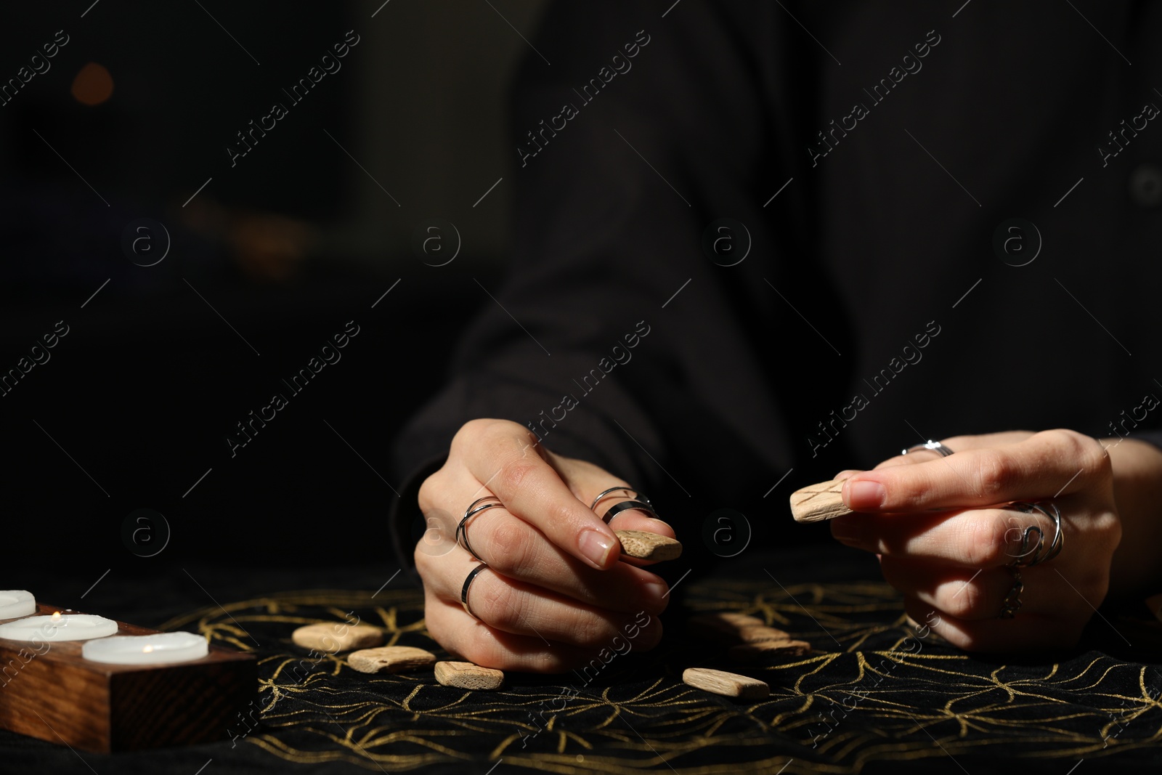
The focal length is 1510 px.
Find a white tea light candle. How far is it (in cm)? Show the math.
Location: (147, 648)
Edges: (80, 652), (208, 646)
Span in the image = √((208 - 80)² + (652 - 646)²) = 128 px
True span ≈ 3.8 cm
Depth = focal length · true span / span in the image = 1510 · 3.8 / 128 = 44.8 cm
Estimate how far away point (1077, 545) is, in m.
0.538
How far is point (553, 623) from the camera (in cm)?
51.8
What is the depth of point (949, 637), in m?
0.547
